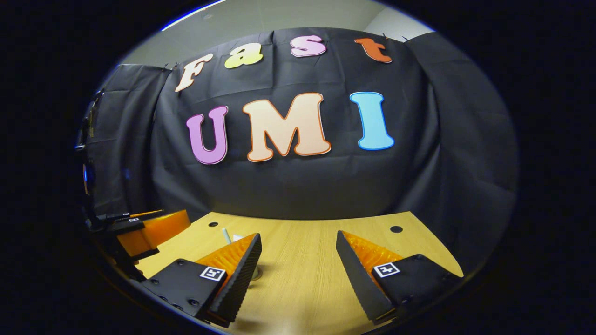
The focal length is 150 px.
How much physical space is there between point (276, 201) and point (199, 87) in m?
0.752

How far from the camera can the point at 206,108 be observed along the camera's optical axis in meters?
0.538

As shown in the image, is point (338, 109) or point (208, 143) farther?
point (208, 143)

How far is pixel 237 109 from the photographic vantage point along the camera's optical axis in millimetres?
554

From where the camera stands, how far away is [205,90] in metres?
0.504

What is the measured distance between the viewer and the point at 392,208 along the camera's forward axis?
0.614 m

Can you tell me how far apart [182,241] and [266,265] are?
425 mm

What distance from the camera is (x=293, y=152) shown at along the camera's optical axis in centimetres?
58.4

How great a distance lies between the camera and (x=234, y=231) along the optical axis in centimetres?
57.5

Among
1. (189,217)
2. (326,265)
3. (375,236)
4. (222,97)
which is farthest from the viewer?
(189,217)

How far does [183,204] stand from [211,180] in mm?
252

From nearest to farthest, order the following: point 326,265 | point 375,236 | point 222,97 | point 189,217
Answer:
point 326,265 → point 375,236 → point 222,97 → point 189,217

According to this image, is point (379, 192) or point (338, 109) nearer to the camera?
point (338, 109)

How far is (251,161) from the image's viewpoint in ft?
1.988

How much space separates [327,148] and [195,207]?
0.732 metres

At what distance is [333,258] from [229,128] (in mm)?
701

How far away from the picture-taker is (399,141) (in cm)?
52.1

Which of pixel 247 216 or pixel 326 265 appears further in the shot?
pixel 247 216

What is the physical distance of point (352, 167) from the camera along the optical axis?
581 millimetres

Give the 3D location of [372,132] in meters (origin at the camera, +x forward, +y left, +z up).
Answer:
(0.520, -0.292, 0.172)

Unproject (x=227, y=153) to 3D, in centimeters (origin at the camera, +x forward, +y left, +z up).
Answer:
(61.7, 32.3, 9.3)

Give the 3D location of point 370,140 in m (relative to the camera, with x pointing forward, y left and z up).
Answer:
(0.530, -0.282, 0.137)

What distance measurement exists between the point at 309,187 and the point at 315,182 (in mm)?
38
